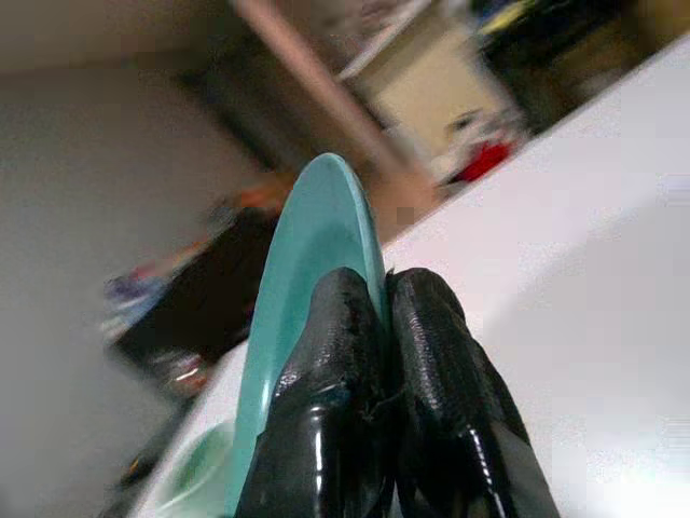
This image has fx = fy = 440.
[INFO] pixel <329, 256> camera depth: 7.7 inches
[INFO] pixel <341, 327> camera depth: 2.7 inches
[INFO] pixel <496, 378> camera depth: 2.6 inches
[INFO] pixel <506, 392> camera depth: 2.6 inches
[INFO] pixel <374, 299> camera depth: 3.2 inches
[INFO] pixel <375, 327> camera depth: 2.9 inches
